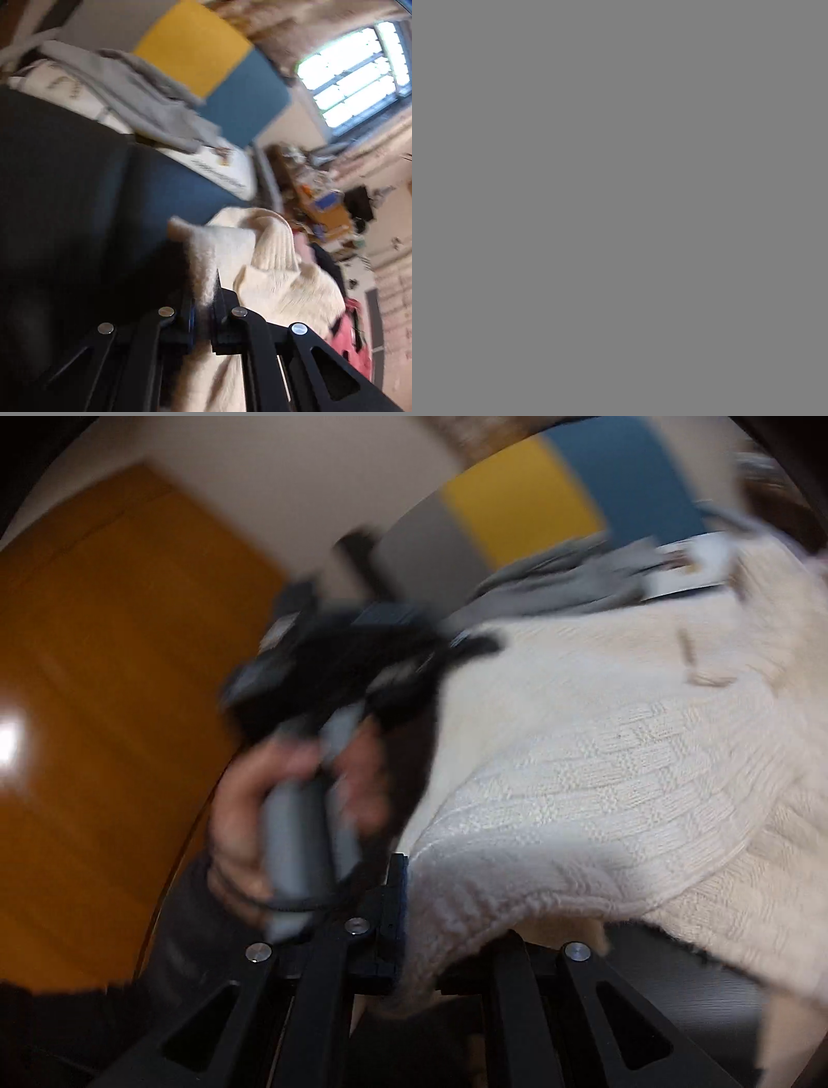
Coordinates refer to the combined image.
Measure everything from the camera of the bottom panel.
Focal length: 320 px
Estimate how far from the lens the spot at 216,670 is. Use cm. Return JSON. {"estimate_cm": 97.6}
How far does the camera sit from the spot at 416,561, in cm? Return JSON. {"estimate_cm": 97.4}
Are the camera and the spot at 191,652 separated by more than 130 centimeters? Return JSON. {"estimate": false}
